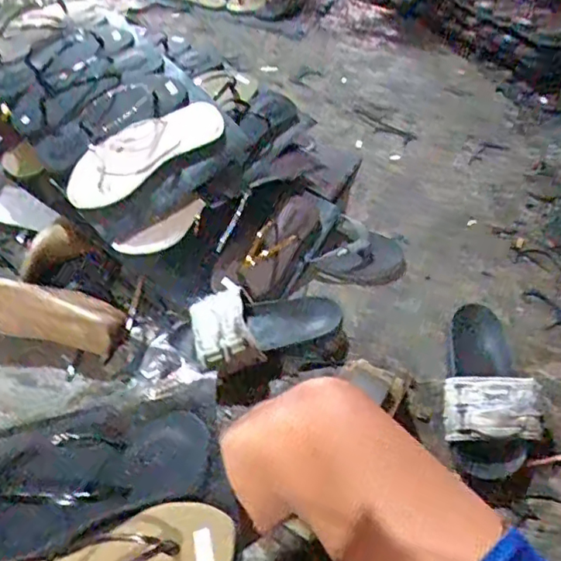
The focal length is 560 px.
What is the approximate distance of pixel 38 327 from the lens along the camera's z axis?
2.505 ft

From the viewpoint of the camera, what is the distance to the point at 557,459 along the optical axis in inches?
27.41

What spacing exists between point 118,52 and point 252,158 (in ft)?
1.042

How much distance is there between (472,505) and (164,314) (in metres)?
0.538

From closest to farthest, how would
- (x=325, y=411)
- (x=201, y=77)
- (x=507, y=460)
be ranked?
(x=325, y=411), (x=507, y=460), (x=201, y=77)

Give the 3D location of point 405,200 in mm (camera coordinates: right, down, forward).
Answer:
(269, -172, 1206)

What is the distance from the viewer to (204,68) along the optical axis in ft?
3.231

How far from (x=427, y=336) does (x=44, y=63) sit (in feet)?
2.653

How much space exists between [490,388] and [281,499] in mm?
378

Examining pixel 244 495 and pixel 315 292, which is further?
pixel 315 292

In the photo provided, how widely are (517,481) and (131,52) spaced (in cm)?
87.9

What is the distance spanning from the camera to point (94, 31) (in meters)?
0.972

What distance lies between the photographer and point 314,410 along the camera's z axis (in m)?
0.449

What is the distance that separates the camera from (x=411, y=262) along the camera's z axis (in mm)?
952

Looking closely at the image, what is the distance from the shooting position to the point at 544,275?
0.934 m

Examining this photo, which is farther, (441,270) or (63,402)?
(441,270)

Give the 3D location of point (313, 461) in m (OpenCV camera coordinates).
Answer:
(0.025, 0.138, 0.429)

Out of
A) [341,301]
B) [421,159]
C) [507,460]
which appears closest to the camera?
[507,460]

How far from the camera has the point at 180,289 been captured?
843 millimetres

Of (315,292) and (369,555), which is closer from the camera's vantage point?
(369,555)

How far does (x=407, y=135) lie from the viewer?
1234mm

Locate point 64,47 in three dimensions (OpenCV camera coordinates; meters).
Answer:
(-0.377, -0.407, 0.980)

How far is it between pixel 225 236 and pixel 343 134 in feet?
1.582
